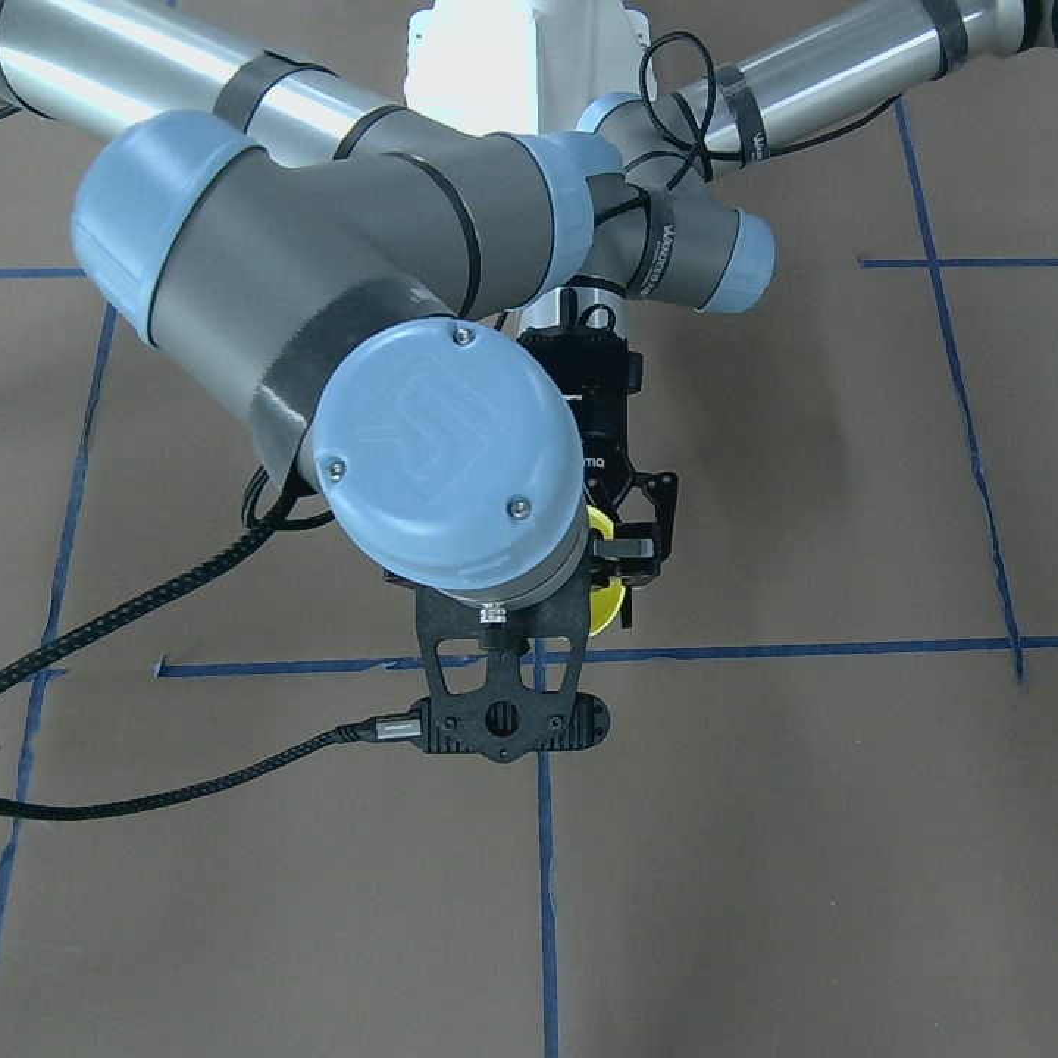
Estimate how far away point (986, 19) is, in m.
0.786
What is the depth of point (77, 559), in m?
0.850
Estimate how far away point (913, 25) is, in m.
0.781
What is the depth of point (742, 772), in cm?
80.7
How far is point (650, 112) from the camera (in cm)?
79.3
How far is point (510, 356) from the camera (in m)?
0.293
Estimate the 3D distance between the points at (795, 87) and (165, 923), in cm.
78.9
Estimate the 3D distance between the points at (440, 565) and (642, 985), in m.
0.541
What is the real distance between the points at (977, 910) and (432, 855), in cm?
41.5
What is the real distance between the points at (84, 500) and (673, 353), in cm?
54.1
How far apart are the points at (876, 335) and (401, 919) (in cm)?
67.0
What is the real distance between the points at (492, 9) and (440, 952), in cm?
79.4
